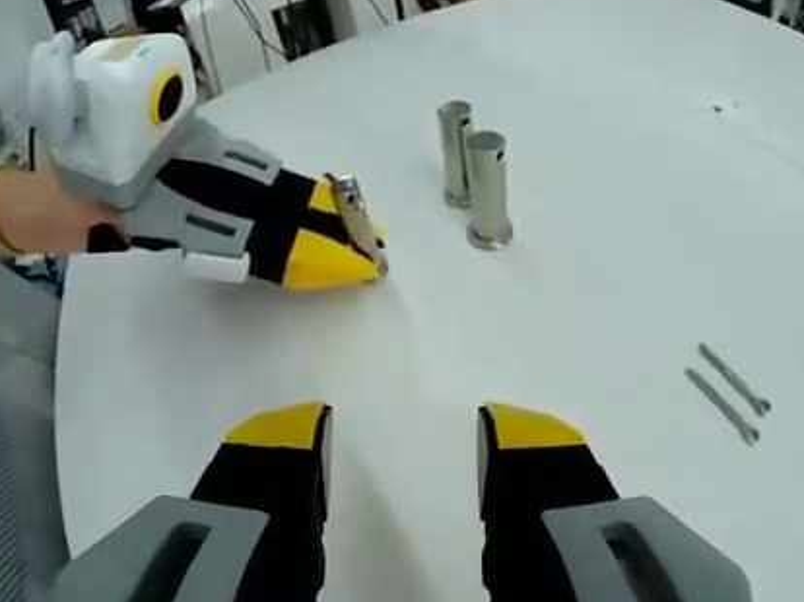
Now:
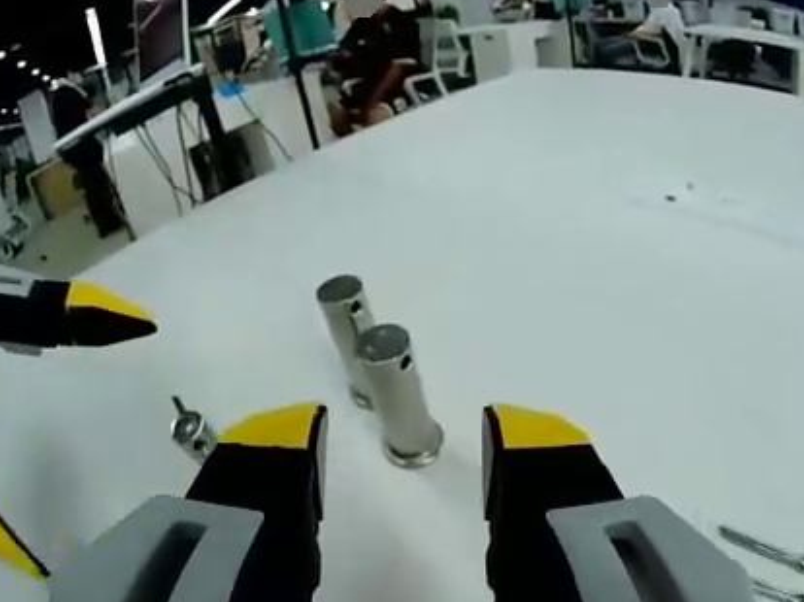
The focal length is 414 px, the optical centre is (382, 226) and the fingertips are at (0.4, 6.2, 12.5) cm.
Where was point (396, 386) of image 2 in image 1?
[488, 177]
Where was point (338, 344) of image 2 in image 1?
[445, 149]
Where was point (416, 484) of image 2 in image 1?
[488, 263]
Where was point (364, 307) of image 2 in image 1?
[470, 125]
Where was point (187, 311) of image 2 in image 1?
[301, 142]
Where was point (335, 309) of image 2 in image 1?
[448, 121]
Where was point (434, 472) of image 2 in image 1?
[502, 256]
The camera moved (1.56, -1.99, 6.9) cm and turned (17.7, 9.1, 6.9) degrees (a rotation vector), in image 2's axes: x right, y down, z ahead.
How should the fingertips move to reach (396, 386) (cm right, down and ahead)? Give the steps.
In image 1: (488, 177)
Lens distortion: too large to triangulate
Depth by eye ≈ 12.8 cm
Right of the camera ≈ 0.5 cm
Down from the camera ≈ 5.2 cm
Offset = (right, down, depth) − fingertips = (0.5, 5.2, 12.8) − (0.4, 6.2, 12.5) = (0.1, -1.0, 0.3) cm
Would the fingertips close on that exact spot? yes
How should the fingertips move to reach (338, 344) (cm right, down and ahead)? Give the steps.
In image 1: (445, 149)
Lens distortion: too large to triangulate
Depth by eye ≈ 17.1 cm
Right of the camera = (x − centre x) × depth ÷ focal length = (338 − 382) × 17.1 ÷ 414 = -1.8 cm
Down from the camera = (y − centre y) × depth ÷ focal length = (344 − 226) × 17.1 ÷ 414 = 4.9 cm
Offset = (right, down, depth) − fingertips = (-1.8, 4.9, 17.1) − (0.4, 6.2, 12.5) = (-2.2, -1.3, 4.6) cm
Would the fingertips close on that exact spot? no
